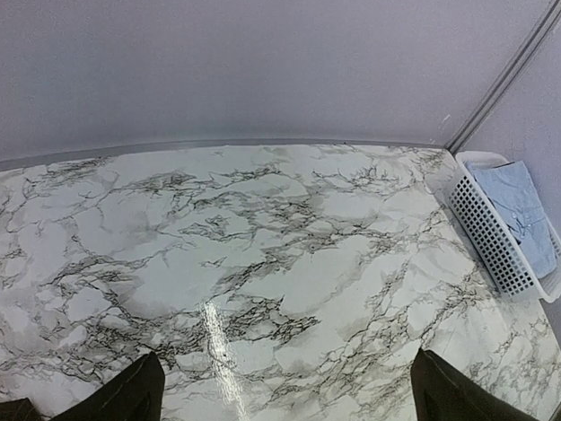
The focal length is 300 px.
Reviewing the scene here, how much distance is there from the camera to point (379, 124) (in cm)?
62.9

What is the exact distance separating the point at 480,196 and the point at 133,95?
61.3cm

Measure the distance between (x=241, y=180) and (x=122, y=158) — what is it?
0.657 feet

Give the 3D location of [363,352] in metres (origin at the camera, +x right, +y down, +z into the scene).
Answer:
(0.109, 0.185, 0.357)

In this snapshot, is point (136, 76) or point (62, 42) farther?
point (136, 76)

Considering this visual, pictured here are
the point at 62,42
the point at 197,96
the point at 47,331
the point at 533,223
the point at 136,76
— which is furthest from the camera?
the point at 533,223

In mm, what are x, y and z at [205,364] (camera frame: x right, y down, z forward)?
(-85, 173, 303)

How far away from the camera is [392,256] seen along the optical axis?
0.466m

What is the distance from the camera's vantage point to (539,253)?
49.0cm

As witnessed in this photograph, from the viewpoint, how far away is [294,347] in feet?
1.118

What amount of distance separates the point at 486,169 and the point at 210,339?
0.671 meters

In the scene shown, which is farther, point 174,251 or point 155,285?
point 174,251

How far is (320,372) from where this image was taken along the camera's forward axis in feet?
1.080

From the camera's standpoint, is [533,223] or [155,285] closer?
[155,285]

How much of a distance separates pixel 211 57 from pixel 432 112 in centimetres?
52.6

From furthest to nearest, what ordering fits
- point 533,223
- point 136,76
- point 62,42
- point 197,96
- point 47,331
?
point 533,223 > point 197,96 > point 136,76 > point 62,42 > point 47,331

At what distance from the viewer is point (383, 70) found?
0.504m

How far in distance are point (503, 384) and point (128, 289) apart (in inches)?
23.81

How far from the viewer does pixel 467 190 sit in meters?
0.517

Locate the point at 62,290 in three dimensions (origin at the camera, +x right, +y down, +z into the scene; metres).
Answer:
(-0.269, 0.097, 0.298)

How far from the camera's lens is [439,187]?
621 mm

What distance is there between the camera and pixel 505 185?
0.561 meters

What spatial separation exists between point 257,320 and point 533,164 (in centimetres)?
73.1
